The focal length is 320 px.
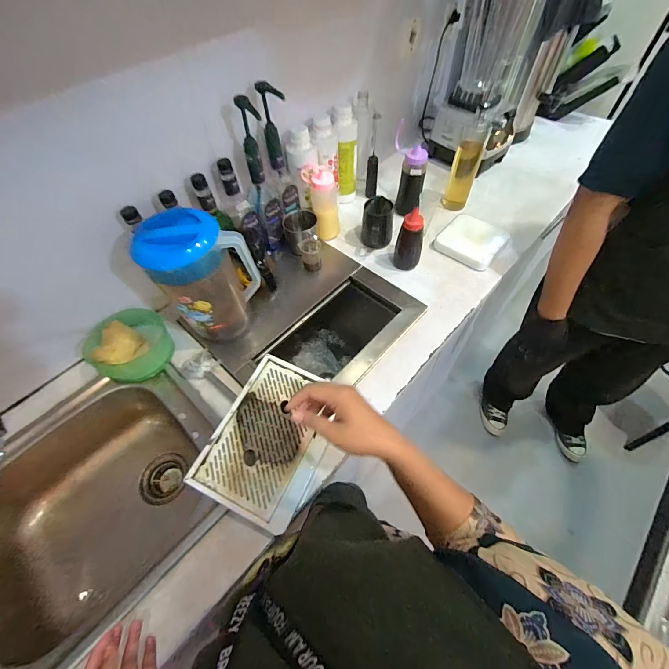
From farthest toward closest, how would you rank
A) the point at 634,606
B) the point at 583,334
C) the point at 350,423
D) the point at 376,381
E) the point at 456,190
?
the point at 634,606 → the point at 456,190 → the point at 583,334 → the point at 376,381 → the point at 350,423

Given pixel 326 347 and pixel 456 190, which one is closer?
pixel 456 190

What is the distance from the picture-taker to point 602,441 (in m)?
1.34

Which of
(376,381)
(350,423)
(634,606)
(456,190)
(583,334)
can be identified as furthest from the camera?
(634,606)

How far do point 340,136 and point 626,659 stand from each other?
3.326 feet

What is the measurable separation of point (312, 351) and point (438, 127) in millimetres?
861

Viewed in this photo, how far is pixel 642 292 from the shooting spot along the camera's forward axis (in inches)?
28.78

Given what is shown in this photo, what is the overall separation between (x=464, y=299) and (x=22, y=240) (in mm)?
955

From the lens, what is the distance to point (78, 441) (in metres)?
0.74

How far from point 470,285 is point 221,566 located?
789 mm

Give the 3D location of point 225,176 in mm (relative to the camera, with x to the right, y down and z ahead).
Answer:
(-245, -357, 725)

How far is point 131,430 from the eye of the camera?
790 millimetres

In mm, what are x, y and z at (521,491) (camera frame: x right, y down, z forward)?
(820, 688, 1413)

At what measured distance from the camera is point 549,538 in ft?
4.37

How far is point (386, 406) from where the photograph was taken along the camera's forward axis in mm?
662

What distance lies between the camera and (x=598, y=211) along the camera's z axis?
2.135 ft

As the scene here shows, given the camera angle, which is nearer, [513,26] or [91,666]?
[91,666]

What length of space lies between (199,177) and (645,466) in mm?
1872

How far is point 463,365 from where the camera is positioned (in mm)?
1516

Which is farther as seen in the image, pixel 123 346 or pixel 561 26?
pixel 561 26

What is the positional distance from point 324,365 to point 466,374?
0.77m

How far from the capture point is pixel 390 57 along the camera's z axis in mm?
926

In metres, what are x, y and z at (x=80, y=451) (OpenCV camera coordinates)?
(-0.589, 0.271, 0.746)
